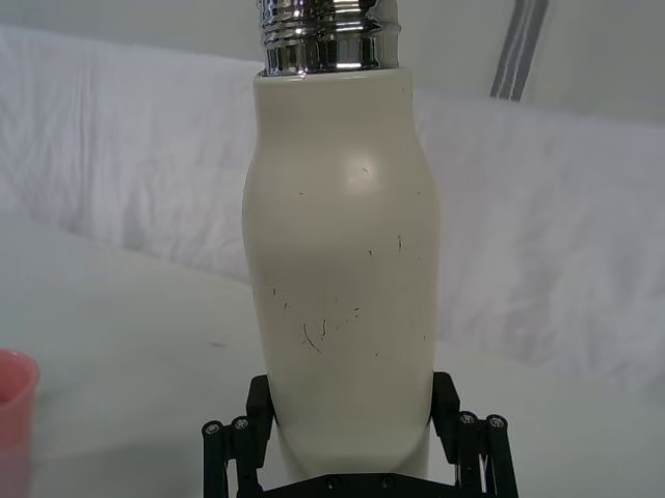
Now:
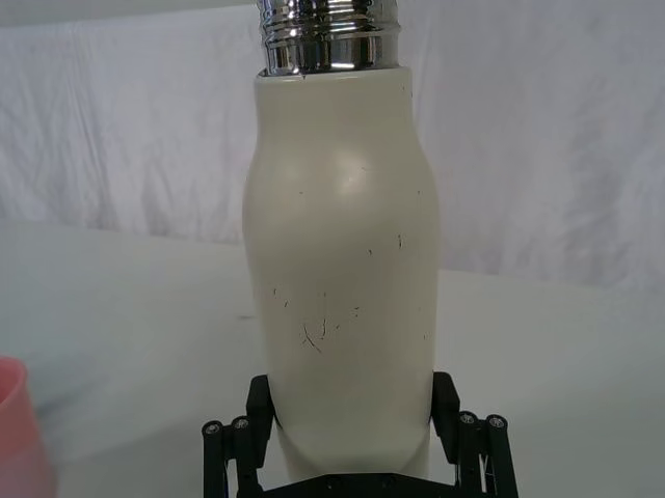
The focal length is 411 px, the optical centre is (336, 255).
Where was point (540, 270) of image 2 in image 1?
[483, 338]
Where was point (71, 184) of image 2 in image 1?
[52, 182]
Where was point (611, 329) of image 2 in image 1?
[535, 399]
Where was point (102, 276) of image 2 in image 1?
[76, 282]
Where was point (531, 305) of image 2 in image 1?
[472, 369]
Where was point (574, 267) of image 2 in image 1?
[511, 340]
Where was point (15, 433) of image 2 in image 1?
[22, 426]
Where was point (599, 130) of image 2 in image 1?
[544, 228]
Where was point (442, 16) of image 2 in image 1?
[432, 110]
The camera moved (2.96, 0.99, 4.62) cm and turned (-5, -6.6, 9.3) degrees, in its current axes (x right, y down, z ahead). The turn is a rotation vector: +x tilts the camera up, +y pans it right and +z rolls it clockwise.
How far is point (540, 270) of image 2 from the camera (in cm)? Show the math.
Match in image 1: (483, 338)
Lens distortion: small
Corrected for the turn = (483, 338) rotated by (5, 6.6, -9.3) degrees = (546, 275)
Parallax in x = 546 - 540 = 6 px, too small to triangulate
Depth by eye ~ 51.1 cm
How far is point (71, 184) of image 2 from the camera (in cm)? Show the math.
Match in image 1: (52, 182)
Lens distortion: small
Corrected for the turn = (52, 182) rotated by (5, 6.6, -9.3) degrees = (103, 192)
Parallax in x = 103 - 71 = 32 px
Pixels from centre = 103 - 336 = -233 px
Depth = (focal length * move right - pixels from centre * move ahead) / parallax = (411 * 2.96 - (-233) * 4.62) / 32 = (1216.56 - (-1076.46)) / 32 = 2293.02 / 32 = 71.7 cm
